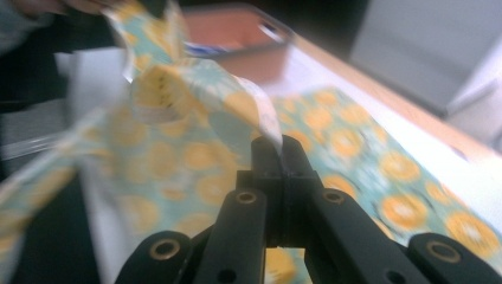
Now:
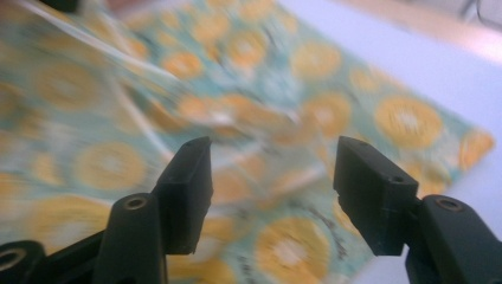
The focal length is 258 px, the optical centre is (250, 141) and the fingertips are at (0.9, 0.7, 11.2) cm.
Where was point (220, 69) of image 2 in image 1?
[325, 152]
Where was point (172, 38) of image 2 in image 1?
[288, 118]
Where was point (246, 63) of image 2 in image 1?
[345, 154]
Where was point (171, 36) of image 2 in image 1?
[287, 116]
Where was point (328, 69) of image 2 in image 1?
[409, 176]
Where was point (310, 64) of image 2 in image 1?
[395, 169]
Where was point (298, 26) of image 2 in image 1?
[387, 139]
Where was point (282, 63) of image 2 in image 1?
[373, 161]
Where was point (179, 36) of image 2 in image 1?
[294, 117]
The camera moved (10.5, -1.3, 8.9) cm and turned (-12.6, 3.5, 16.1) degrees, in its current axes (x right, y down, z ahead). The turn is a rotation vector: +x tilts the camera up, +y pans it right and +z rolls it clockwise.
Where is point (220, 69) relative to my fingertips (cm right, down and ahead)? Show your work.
In image 1: (325, 152)
Lens distortion: small
With the camera's turn undone = (325, 152) rotated by (12.6, -3.5, -16.1) degrees = (302, 76)
Parallax in x = 302 - 220 = 82 px
Pixels from centre = 302 - 250 = 52 px
Depth = (focal length * move right - pixels from centre * move ahead) / parallax = (258 * 10.5 - 52 * 8.9) / 82 = (2709 - 462.8) / 82 = 2246.2 / 82 = 27.4 cm
Right of the camera = (x - centre x) * depth / focal length = (220 - 250) * 27.4 / 258 = -3.2 cm
Down from the camera = (y - centre y) * depth / focal length = (69 - 141) * 27.4 / 258 = -7.6 cm
Offset = (right, down, depth) - fingertips = (-3.2, -7.6, 27.4) - (0.9, 0.7, 11.2) = (-4.1, -8.3, 16.2) cm
Would closing now pinch that exact spot? no
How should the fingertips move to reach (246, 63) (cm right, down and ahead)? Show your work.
In image 1: (345, 154)
Lens distortion: small
With the camera's turn undone = (345, 154) rotated by (12.6, -3.5, -16.1) degrees = (322, 73)
Parallax in x = 322 - 246 = 76 px
Pixels from centre = 322 - 250 = 72 px
Depth = (focal length * move right - pixels from centre * move ahead) / parallax = (258 * 10.5 - 72 * 8.9) / 76 = (2709 - 640.8) / 76 = 2068.2 / 76 = 27.2 cm
Right of the camera = (x - centre x) * depth / focal length = (246 - 250) * 27.2 / 258 = -0.4 cm
Down from the camera = (y - centre y) * depth / focal length = (63 - 141) * 27.2 / 258 = -8.2 cm
Offset = (right, down, depth) - fingertips = (-0.4, -8.2, 27.2) - (0.9, 0.7, 11.2) = (-1.3, -8.9, 16.0) cm
Would closing now pinch that exact spot? no
